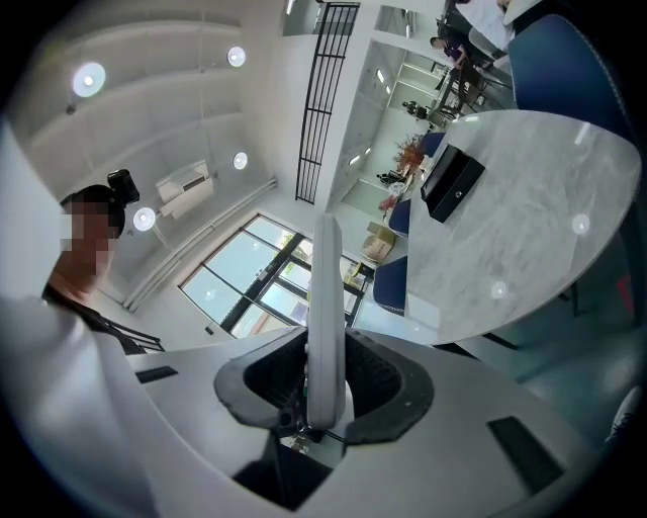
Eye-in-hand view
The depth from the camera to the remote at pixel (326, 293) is 97 mm.
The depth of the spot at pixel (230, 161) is 3859 mm.
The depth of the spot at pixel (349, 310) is 3682 mm.
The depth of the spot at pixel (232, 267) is 3755 mm.
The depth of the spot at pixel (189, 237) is 3343 mm.
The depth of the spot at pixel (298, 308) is 3547 mm.
